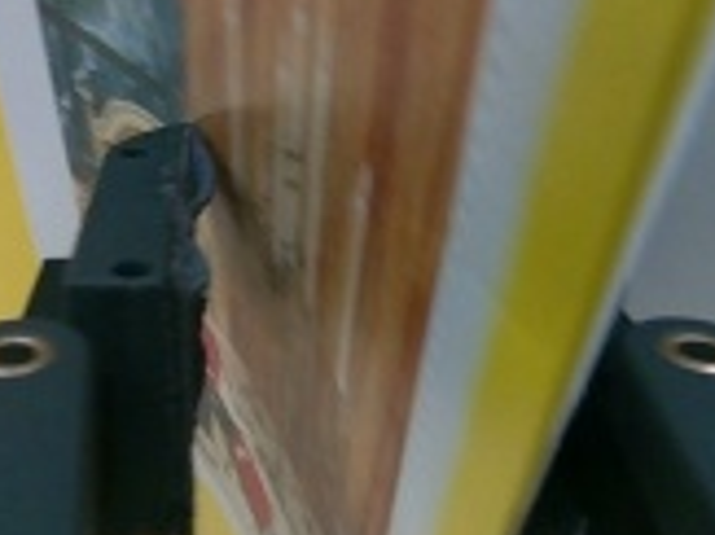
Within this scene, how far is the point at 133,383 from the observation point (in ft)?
0.264

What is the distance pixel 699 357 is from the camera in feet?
0.272

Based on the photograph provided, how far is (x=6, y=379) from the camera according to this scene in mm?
69

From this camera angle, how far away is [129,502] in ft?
0.269

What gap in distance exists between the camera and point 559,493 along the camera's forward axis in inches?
3.46
